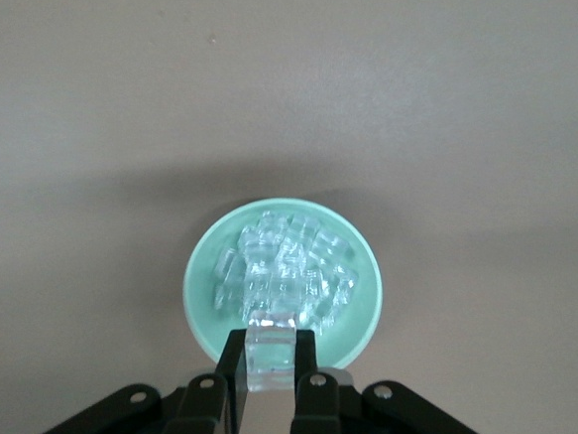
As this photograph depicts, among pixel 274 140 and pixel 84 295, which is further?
pixel 84 295

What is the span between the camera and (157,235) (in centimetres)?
31.1

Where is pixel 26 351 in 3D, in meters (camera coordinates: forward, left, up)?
(0.334, 0.226, -0.115)

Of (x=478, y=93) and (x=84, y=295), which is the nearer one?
(x=478, y=93)

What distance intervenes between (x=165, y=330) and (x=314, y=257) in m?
0.146

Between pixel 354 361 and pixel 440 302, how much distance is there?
0.293ft

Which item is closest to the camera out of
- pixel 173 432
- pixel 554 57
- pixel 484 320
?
pixel 173 432

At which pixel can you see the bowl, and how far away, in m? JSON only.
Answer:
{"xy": [362, 309], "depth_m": 0.276}

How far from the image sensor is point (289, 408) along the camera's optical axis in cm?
34.0

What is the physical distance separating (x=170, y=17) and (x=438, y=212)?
25.0 centimetres

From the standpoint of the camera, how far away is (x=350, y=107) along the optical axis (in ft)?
0.942

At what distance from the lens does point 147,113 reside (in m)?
0.291

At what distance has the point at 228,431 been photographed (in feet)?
0.398

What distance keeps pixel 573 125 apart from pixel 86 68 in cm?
37.1

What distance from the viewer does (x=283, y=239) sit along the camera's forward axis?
285mm

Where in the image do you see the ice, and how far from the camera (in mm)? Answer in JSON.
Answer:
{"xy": [287, 260], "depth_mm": 289}

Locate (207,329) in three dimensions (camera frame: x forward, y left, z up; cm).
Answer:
(28.2, 5.9, -8.2)

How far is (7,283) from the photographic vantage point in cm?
32.2

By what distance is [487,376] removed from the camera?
1.085 feet
